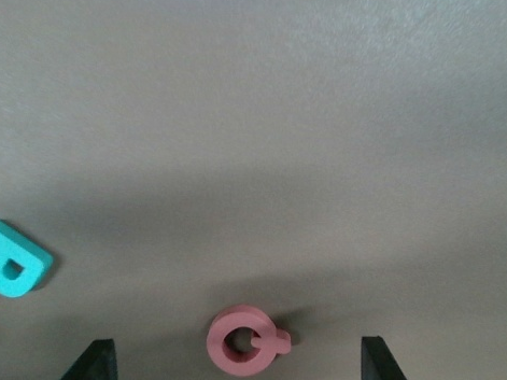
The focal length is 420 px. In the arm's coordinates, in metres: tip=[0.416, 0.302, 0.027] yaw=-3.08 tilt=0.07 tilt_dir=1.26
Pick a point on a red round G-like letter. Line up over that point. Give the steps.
Red round G-like letter: at (247, 339)
Spot straight below the gripper: (244, 312)
Error right in the image: about 0.000 m
Error up in the image: about -0.017 m
Image right, in the arm's axes = (cos(yaw), sin(yaw)) = (cos(-3.08), sin(-3.08)) = (-0.998, -0.062)
Image up, in the arm's axes = (-sin(yaw), cos(yaw)) = (0.062, -0.998)
Move = error right * image right + error up * image up = 0.000 * (-0.998, -0.062) + (-0.017) * (0.062, -0.998) = (-0.001, 0.017) m
Goal = tip + move = (0.416, 0.302) + (-0.001, 0.017) = (0.415, 0.319) m
Distance to move = sqrt((-0.001)^2 + 0.017^2) = 0.017 m
Lined up already (within 0.02 m)? 0.017 < 0.02, so yes
